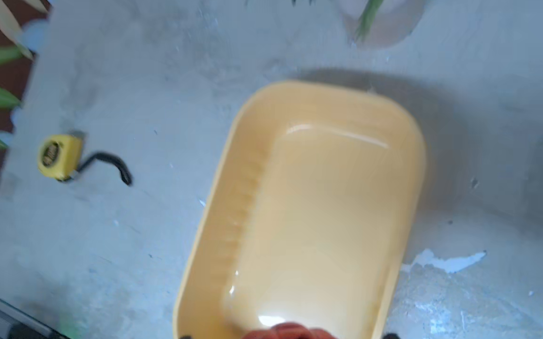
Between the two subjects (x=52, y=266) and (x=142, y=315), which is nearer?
(x=142, y=315)

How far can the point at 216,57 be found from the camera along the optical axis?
1.312 feet

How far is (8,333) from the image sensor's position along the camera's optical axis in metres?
0.443

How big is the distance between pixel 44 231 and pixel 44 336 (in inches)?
5.25

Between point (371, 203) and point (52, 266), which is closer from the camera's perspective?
point (371, 203)

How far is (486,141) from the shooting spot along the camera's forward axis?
259 mm

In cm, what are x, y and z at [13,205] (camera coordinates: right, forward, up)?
(-40.4, 51.6, -5.4)

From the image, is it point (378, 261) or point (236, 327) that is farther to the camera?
point (236, 327)

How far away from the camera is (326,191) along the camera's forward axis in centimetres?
30.7

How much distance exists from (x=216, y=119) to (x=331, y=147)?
5.69 inches

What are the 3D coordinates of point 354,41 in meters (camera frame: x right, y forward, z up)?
(0.085, 0.324, 0.121)

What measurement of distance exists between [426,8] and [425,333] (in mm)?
274

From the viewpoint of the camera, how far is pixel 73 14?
552mm

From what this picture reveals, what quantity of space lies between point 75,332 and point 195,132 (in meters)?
0.280

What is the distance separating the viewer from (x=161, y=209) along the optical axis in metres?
0.389

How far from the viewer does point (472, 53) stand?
0.278 m

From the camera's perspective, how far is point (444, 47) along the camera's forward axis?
0.289 metres
